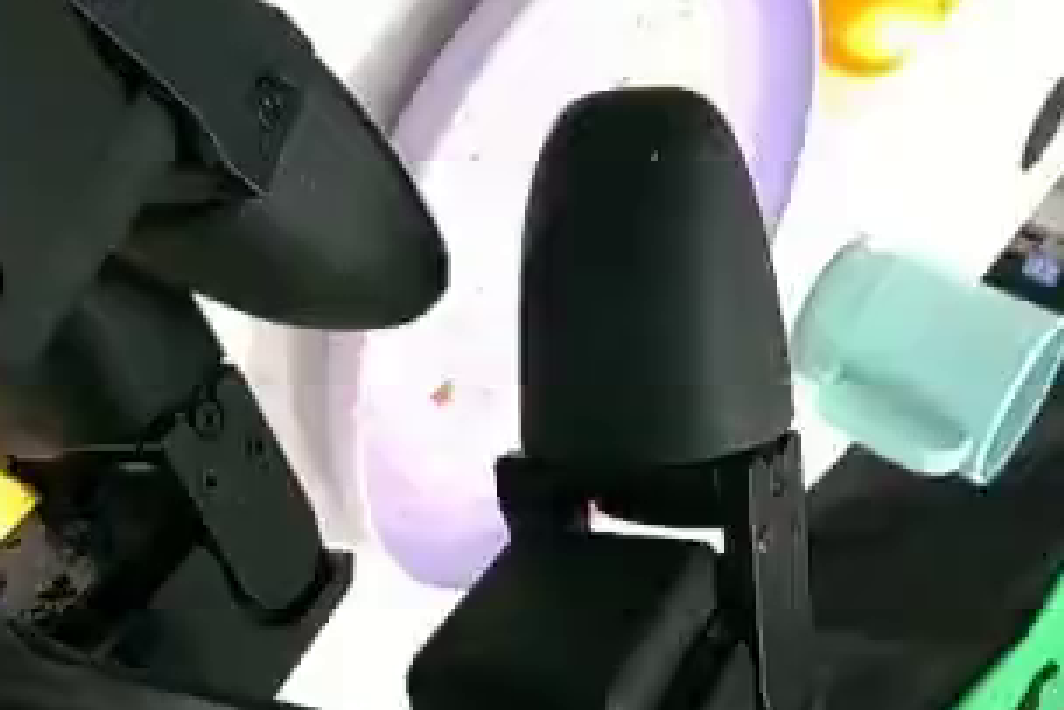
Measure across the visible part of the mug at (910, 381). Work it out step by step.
Physical size ≈ 8.7 cm
Edges: (878, 457), (958, 271)
Size in pixels = sqrt((958 - 878)^2 + (457 - 271)^2) = 202 px
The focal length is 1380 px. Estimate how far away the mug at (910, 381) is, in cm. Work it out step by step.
Depth = focal length * physical size / size in pixels = 1380 * 8.7 / 202 = 59.4 cm
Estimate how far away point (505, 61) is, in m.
0.313
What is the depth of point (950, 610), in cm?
99.4
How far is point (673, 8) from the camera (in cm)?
36.6
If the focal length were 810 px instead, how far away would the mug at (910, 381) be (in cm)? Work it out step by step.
Depth = focal length * physical size / size in pixels = 810 * 8.7 / 202 = 34.9 cm
